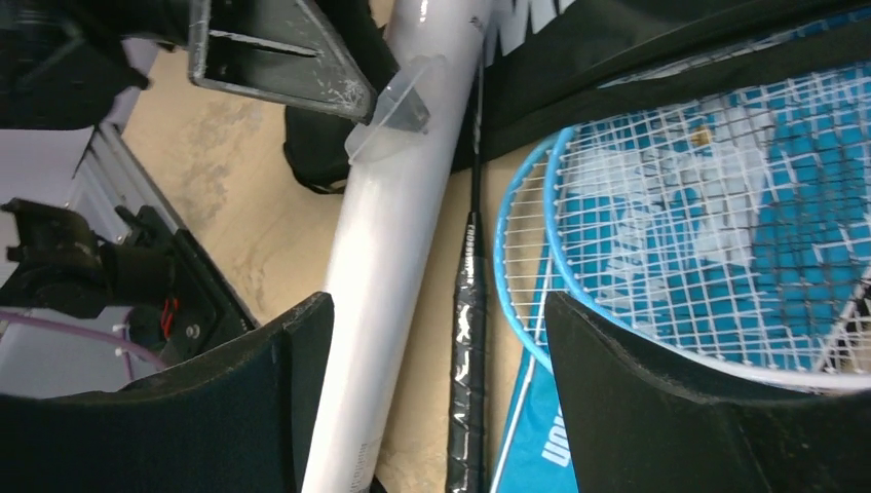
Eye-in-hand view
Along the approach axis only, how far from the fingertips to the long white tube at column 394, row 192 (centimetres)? 11.6 centimetres
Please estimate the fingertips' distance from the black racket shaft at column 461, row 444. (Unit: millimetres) 163 millimetres
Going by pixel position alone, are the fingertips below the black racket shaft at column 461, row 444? No
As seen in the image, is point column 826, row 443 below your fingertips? Yes
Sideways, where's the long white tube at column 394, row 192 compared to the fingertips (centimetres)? Left 2.8 centimetres
